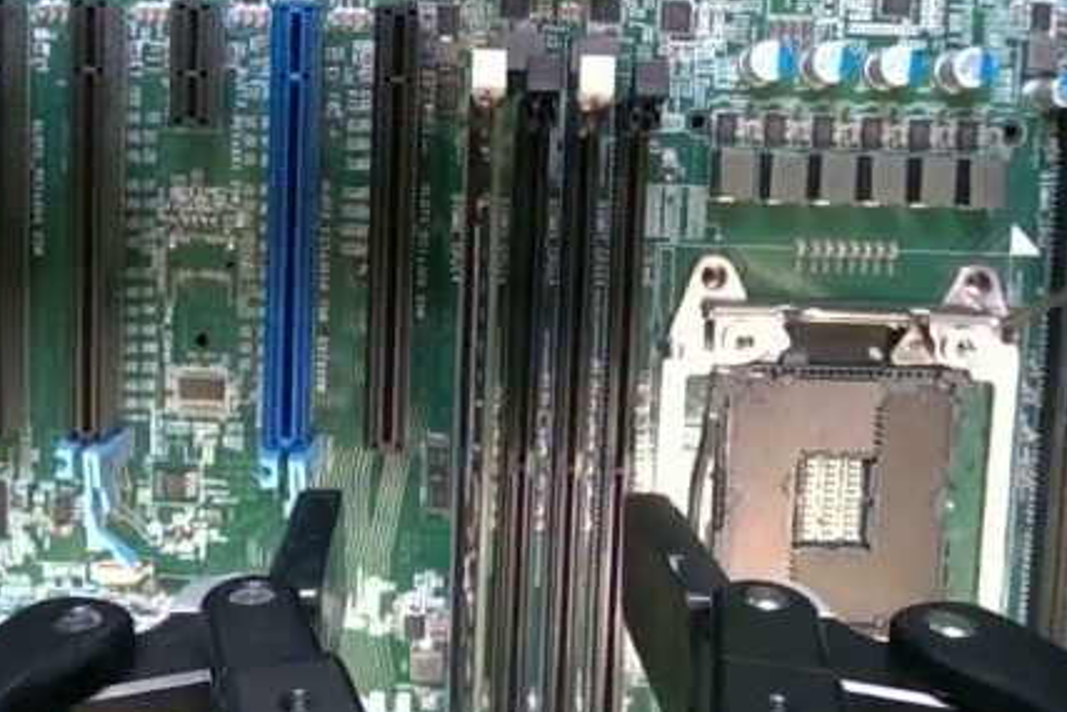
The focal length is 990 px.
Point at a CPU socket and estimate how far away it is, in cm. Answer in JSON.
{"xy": [835, 480], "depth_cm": 20.9}
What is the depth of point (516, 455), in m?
0.208
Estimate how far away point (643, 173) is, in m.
0.202
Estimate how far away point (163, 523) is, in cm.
21.1
